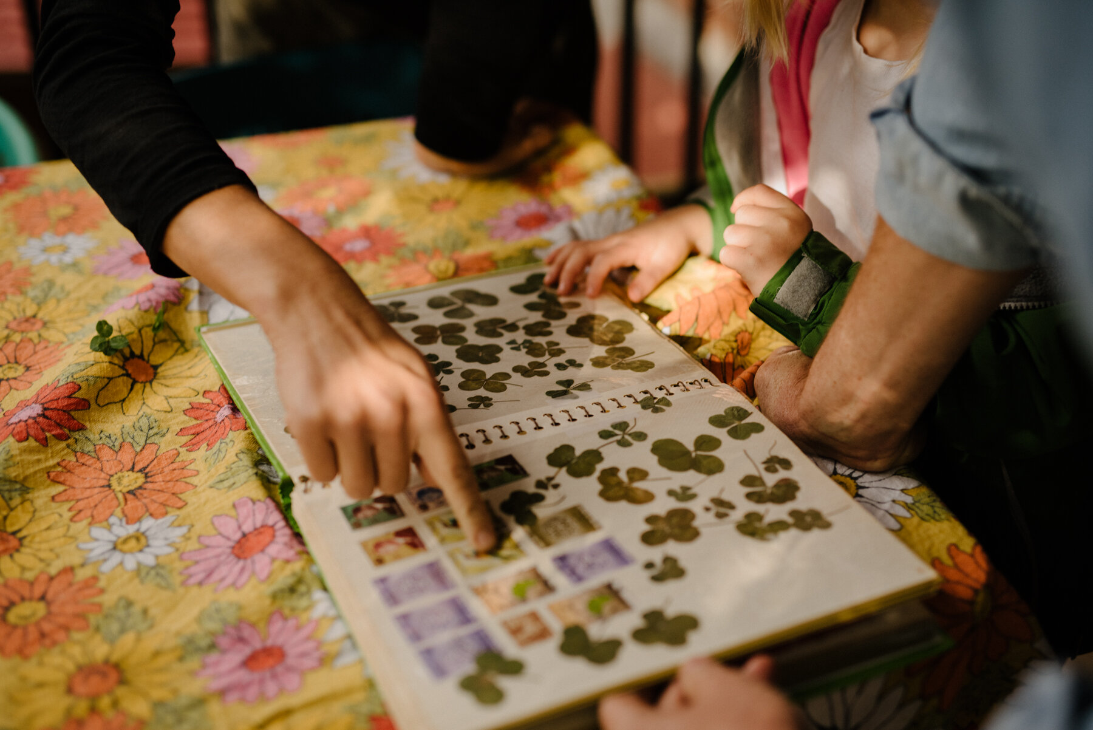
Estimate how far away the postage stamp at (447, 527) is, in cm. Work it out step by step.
Edges: (437, 514), (452, 543)
Real span ~ 1.8 cm
Apparent span = sqrt((452 - 437)**2 + (543 - 514)**2) = 33 px
Focal length ~ 750 px
Distance from the camera = focal length * real span / apparent span = 750 * 1.8 / 33 = 40.9 cm
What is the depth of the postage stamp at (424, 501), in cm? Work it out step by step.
Edges: (410, 503), (442, 493)
Real span ~ 2.0 cm
Apparent span = sqrt((442 - 410)**2 + (503 - 493)**2) = 34 px
Distance from the camera = focal length * real span / apparent span = 750 * 2.0 / 34 = 44.1 cm
